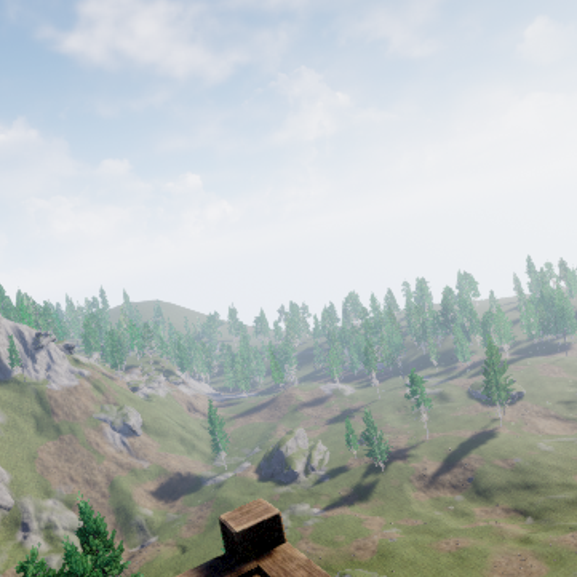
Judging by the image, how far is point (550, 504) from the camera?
68.6m

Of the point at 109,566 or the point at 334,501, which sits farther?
the point at 334,501

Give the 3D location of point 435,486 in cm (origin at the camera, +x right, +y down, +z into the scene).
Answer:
(2119, 2967, 7919)

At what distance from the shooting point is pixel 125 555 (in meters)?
72.4

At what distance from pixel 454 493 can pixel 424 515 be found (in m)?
8.70

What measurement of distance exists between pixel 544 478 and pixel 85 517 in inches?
2456

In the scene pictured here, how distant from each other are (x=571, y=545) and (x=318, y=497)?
33.0 m

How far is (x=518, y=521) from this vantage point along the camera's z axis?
68.4 meters

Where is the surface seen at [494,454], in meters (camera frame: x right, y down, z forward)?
(30.72, 25.53, 82.22)

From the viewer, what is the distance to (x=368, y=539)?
64.4 m

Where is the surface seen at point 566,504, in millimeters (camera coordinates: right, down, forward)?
(33669, 26765, 67454)

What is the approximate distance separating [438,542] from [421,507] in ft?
42.4

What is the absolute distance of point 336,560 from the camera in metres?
61.1

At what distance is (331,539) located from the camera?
215 ft

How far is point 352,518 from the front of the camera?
70796 millimetres

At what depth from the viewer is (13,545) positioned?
6795 cm

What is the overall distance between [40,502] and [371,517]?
163 feet

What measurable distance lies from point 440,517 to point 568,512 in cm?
1485

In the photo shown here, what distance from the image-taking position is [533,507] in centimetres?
6977
